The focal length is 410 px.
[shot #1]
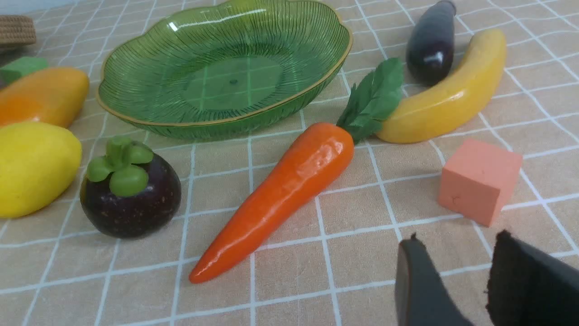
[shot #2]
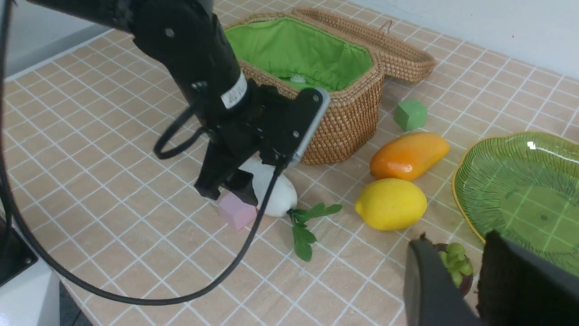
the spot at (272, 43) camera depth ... 0.687 metres
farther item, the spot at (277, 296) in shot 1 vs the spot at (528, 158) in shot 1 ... the spot at (528, 158) in shot 1
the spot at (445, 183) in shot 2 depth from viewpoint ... 0.593 metres
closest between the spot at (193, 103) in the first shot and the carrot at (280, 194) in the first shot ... the carrot at (280, 194) in the first shot
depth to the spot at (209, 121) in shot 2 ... 0.375 metres
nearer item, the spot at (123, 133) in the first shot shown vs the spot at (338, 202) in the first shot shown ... the spot at (338, 202) in the first shot shown
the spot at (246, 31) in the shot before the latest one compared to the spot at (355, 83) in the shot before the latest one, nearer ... the spot at (355, 83) in the shot before the latest one
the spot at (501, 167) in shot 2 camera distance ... 0.592 metres
